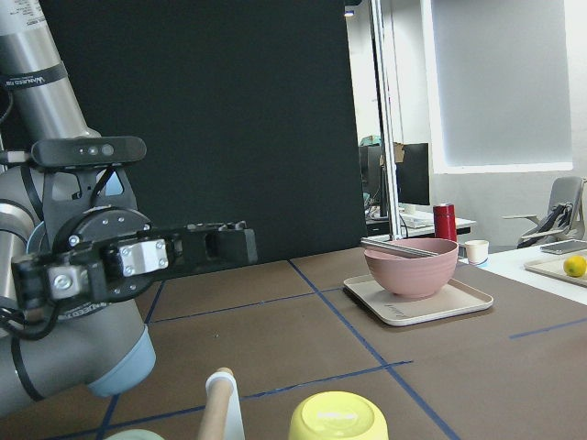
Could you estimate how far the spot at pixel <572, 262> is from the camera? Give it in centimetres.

Looks like 116.8 centimetres.

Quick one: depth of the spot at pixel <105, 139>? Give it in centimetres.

33.8 centimetres.

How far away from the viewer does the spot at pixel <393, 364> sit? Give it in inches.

It's about 24.7 inches away.

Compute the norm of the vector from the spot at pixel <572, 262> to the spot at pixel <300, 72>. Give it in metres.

I get 0.983 metres.

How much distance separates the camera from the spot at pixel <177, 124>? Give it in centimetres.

The spot at pixel <177, 124> sits about 130.8 centimetres away.

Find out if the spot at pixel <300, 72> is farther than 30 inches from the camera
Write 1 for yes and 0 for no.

1

